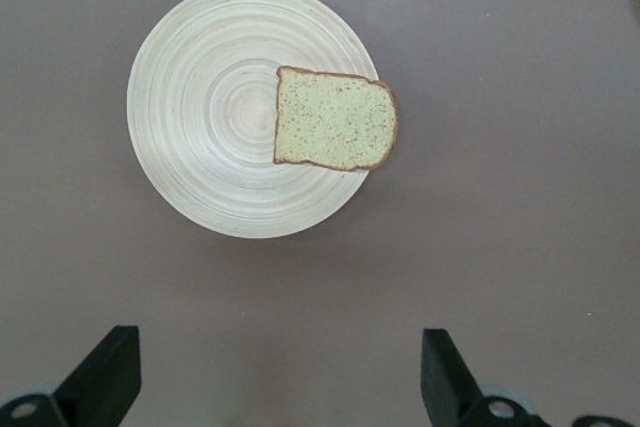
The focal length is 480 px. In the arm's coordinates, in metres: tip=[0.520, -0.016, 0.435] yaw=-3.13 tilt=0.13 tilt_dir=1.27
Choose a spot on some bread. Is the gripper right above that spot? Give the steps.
Bread: at (336, 117)
Spot straight below the gripper: (318, 138)
Offset right in the picture ≈ 0.020 m
Offset up in the picture ≈ 0.024 m
Picture right, in the arm's axes = (cos(yaw), sin(yaw)) = (cos(-3.13), sin(-3.13)) = (-1.000, -0.012)
Picture up, in the arm's axes = (-sin(yaw), cos(yaw)) = (0.012, -1.000)
Move = offset right * picture right + offset up * picture up = 0.020 * (-1.000, -0.012) + 0.024 * (0.012, -1.000) = (-0.020, -0.024) m
New position = tip + move = (0.520, -0.016) + (-0.020, -0.024) = (0.500, -0.040) m
Length of the move = sqrt((-0.020)^2 + (-0.024)^2) = 0.031 m
Lined up (within 0.02 m)? 0.031 >= 0.02, so no
